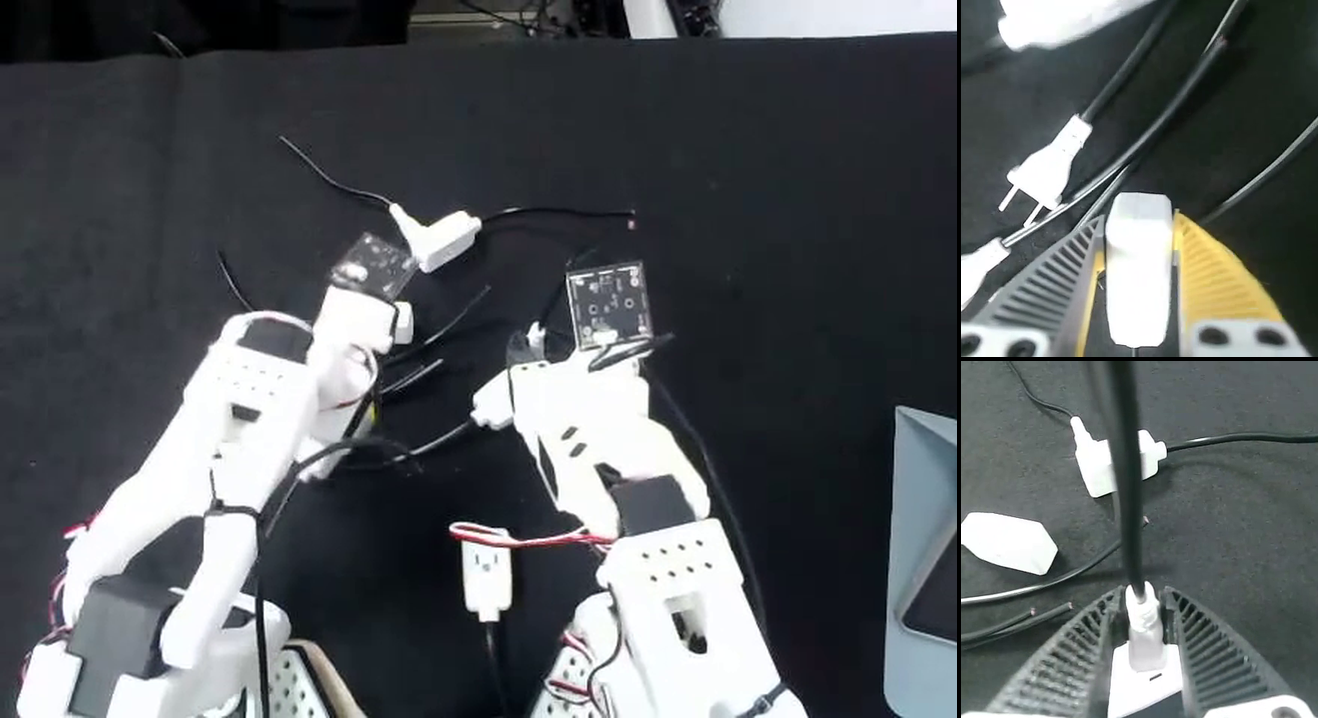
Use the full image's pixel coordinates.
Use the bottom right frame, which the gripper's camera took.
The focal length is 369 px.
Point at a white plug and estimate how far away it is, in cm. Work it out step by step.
Location: (1144, 663)
Endpoints: (1129, 627), (1162, 625)
Span in the image = √((1162 - 1129)² + (627 - 625)²) = 33 px
Actual span ≈ 1.1 cm
Distance from the camera = focal length × actual span / span in the image = 369 × 1.1 / 33 = 12.3 cm
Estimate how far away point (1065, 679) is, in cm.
8.8
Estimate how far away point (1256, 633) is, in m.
0.19
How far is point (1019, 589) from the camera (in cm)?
21.1
